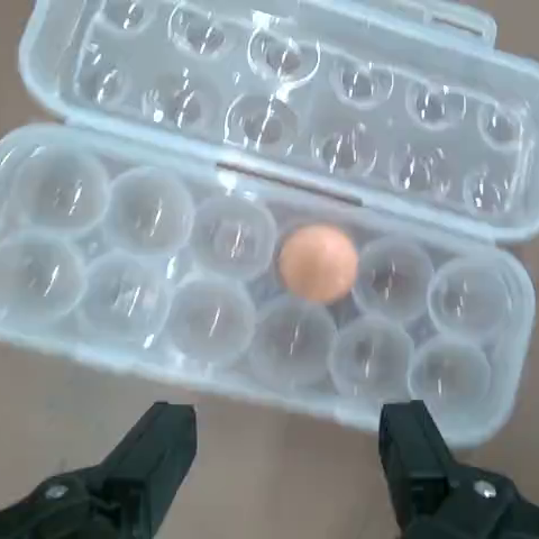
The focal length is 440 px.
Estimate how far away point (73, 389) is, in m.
0.257
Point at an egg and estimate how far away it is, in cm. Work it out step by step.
Position in the image: (319, 255)
Edges: (279, 264), (357, 264)
Apparent size = 357 - 279 = 78 px
Actual size ≈ 4.2 cm
Depth = focal length · actual size / apparent size = 440 · 4.2 / 78 = 23.7 cm
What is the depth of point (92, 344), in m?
0.228
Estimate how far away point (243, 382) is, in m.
0.235
